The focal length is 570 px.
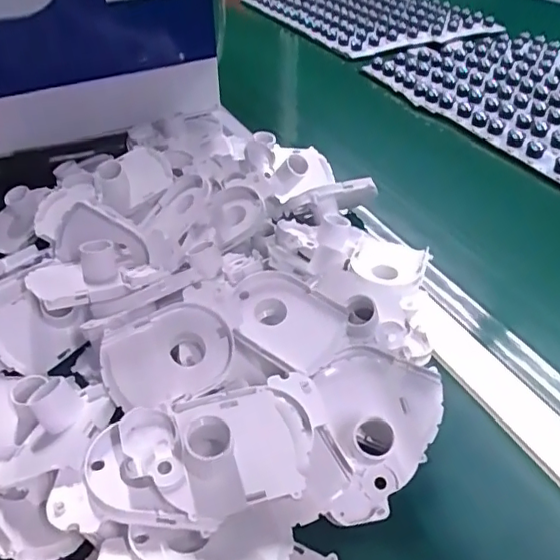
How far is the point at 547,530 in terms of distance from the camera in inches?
14.18

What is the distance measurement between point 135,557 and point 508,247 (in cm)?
56.9

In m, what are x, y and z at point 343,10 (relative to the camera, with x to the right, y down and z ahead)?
(0.120, -0.510, 1.074)

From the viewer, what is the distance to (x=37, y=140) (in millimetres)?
708

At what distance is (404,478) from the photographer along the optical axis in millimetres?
365

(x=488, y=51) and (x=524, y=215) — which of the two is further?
(x=488, y=51)

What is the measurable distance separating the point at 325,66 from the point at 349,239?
638 millimetres

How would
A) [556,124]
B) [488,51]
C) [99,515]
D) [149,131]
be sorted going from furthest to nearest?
[488,51]
[556,124]
[149,131]
[99,515]

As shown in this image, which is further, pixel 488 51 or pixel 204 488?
pixel 488 51

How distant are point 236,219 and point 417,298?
0.188 metres

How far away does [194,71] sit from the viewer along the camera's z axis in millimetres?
683

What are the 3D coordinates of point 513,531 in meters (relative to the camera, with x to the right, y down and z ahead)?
(0.145, 0.157, 0.359)

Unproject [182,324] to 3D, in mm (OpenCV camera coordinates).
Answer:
(-67, 31, 387)

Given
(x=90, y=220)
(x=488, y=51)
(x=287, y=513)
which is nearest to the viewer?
(x=287, y=513)

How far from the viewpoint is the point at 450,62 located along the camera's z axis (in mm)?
880

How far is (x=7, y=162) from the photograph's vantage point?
641 mm

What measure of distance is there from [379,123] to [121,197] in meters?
0.485

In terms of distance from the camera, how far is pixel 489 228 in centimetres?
70.7

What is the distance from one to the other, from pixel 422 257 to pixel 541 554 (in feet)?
0.798

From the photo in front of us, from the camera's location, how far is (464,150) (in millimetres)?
752

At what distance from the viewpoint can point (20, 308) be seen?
45.4cm

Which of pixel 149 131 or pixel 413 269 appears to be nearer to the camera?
pixel 413 269

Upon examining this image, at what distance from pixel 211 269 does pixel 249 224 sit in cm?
9.4
